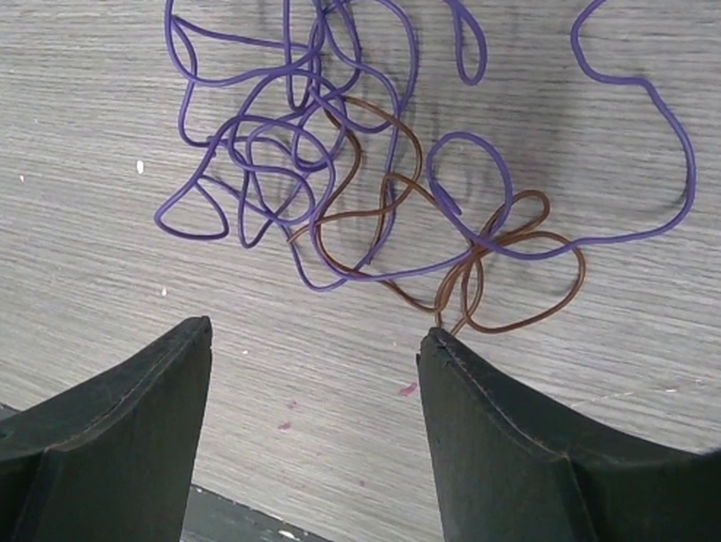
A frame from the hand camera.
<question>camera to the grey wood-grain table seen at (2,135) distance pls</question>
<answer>26.8 centimeters</answer>
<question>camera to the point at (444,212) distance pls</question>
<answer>20.0 centimeters</answer>
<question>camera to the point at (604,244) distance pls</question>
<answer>18.7 centimeters</answer>
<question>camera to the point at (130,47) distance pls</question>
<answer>22.0 centimeters</answer>
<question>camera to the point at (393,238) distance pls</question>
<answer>21.4 centimeters</answer>
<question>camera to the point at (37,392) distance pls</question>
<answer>35.1 centimeters</answer>
